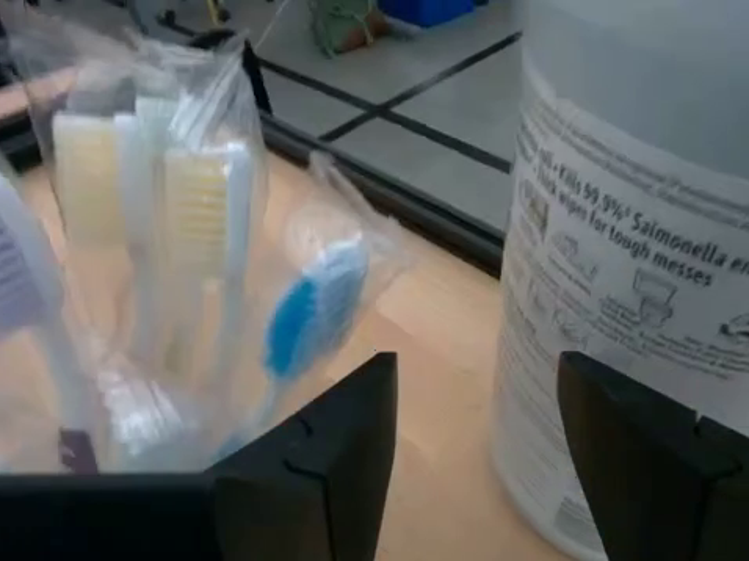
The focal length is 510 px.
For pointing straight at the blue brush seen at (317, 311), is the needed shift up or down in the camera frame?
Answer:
Up
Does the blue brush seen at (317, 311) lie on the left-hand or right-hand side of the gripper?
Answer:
Left
